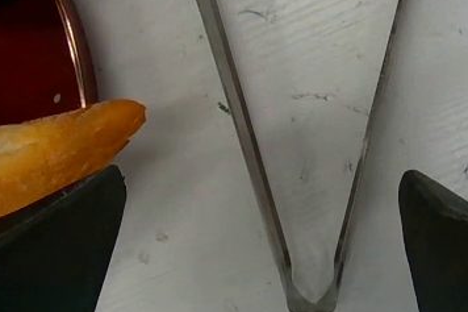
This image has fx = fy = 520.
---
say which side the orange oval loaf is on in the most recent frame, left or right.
Left
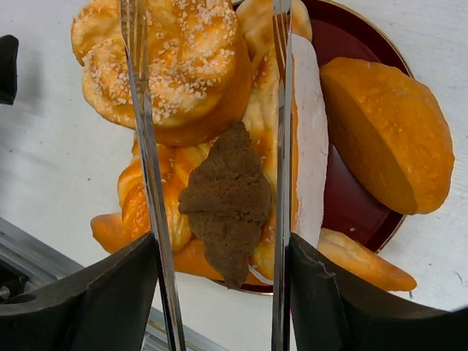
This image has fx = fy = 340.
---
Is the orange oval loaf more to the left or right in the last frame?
Right
